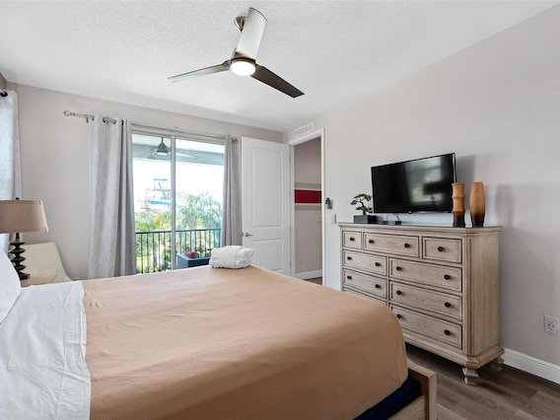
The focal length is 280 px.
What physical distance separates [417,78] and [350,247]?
6.09 feet

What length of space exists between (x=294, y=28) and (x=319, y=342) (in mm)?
2180

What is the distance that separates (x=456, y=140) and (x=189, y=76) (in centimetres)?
234

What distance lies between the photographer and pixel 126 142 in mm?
3588

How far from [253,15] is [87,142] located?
105 inches

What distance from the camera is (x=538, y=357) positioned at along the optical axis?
6.40 feet

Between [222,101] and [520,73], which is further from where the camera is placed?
[222,101]

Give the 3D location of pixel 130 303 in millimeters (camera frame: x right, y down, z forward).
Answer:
(-810, 509, 1575)

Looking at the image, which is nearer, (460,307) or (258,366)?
(258,366)

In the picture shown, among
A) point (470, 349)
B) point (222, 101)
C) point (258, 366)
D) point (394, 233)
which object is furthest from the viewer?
point (222, 101)

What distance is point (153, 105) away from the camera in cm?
377

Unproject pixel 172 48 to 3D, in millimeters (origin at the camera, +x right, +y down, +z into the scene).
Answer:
(-917, -1378, 2456)

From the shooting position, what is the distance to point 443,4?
189 cm

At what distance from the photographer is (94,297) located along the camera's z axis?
5.51ft

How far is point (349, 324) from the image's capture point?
122 centimetres

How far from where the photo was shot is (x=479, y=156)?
91.0 inches

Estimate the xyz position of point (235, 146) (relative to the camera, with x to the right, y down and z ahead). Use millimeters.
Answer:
(-684, -984, 4406)

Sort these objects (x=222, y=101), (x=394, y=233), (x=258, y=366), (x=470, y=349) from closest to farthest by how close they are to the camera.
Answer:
(x=258, y=366) < (x=470, y=349) < (x=394, y=233) < (x=222, y=101)

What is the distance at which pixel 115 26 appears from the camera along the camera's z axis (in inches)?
85.7

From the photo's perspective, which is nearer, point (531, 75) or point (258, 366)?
point (258, 366)

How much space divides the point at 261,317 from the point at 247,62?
158 cm

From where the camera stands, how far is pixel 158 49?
2.47 metres

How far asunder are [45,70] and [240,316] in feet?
10.5
